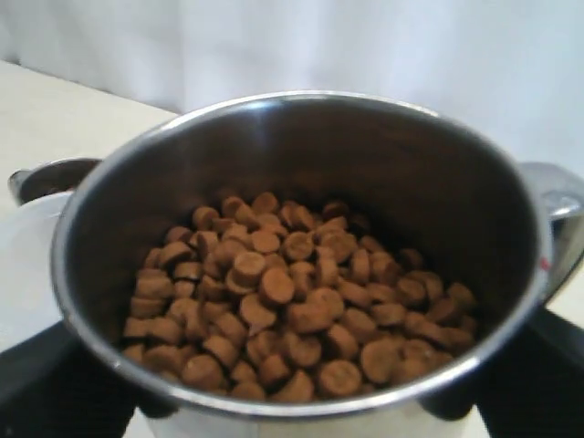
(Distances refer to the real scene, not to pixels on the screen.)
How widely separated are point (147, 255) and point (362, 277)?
0.056 meters

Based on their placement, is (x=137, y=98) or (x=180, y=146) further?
(x=137, y=98)

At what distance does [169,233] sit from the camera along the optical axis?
0.402ft

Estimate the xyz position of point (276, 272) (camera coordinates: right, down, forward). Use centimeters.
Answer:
(-0.3, 1.7, 10.4)

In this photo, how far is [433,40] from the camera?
0.496 meters

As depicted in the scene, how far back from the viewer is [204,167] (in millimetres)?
125

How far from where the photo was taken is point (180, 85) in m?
0.651

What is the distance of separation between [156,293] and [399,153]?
75mm

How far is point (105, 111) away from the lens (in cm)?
68.4

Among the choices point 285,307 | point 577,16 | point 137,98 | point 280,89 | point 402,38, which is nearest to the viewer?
point 285,307

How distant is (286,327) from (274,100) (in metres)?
0.066

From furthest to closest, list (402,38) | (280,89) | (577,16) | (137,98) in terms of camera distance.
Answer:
1. (137,98)
2. (280,89)
3. (402,38)
4. (577,16)

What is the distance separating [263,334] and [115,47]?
667 millimetres

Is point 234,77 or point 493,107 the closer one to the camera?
point 493,107

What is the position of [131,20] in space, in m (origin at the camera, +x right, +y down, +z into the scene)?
(-0.216, -0.245, 0.615)

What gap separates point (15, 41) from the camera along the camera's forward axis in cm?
71.2

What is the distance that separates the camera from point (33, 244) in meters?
0.237

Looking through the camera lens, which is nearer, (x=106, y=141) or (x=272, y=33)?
(x=272, y=33)

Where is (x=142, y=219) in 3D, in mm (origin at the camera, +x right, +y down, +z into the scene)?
(-37, 5, 114)

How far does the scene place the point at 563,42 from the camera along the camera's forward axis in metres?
0.455

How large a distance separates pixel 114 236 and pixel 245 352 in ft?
0.148

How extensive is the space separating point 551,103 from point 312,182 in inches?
18.06

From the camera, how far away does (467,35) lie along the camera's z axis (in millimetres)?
481
